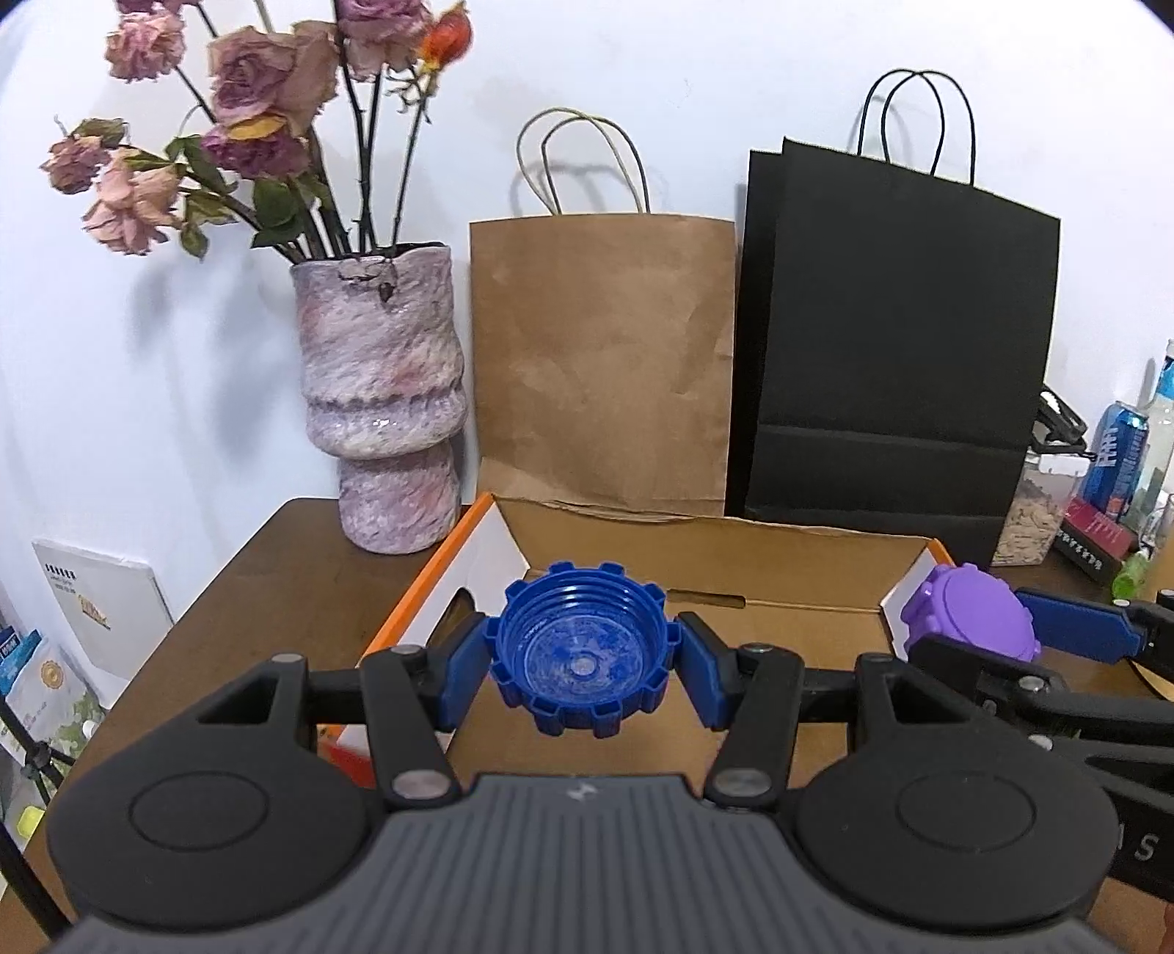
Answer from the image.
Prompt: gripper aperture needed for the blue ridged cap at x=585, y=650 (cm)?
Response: 4.6 centimeters

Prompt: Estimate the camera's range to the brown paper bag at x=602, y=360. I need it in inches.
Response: 15.3 inches

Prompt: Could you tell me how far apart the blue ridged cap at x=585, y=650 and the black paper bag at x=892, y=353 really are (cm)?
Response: 31.3 centimeters

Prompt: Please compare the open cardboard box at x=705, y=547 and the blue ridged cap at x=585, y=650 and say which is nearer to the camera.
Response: the blue ridged cap

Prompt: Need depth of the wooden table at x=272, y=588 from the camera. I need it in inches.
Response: 14.8 inches

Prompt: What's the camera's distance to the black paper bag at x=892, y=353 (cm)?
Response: 32.7 centimeters

